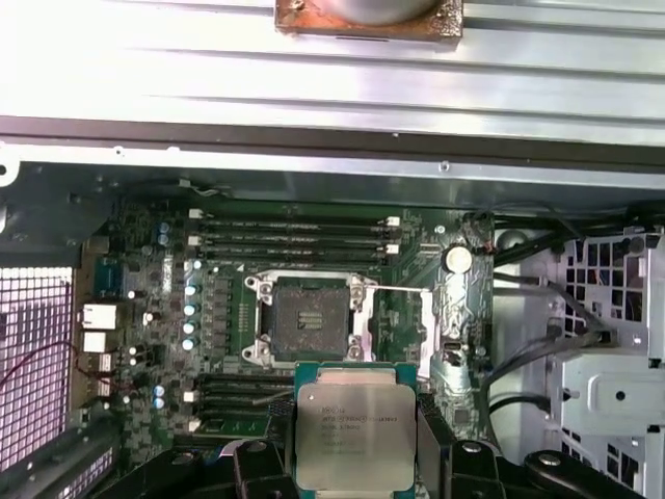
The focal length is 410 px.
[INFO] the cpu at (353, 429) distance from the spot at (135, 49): 35.2 centimetres
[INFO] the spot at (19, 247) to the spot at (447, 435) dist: 23.1 centimetres
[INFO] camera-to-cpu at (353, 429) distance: 14.7 centimetres
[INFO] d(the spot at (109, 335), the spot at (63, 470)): 8.7 centimetres
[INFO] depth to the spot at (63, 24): 34.2 centimetres
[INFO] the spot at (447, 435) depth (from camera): 12.4 centimetres
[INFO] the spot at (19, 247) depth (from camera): 21.9 centimetres
